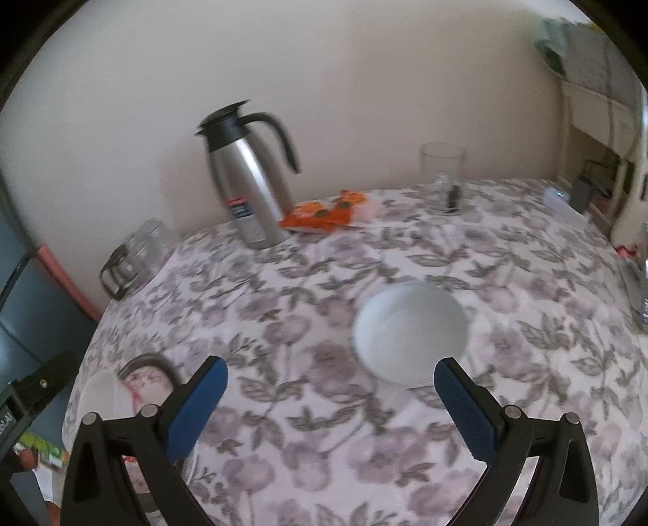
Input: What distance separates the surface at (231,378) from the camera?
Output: 297mm
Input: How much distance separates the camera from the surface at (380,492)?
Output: 171mm
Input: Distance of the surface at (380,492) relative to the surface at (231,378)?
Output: 230mm
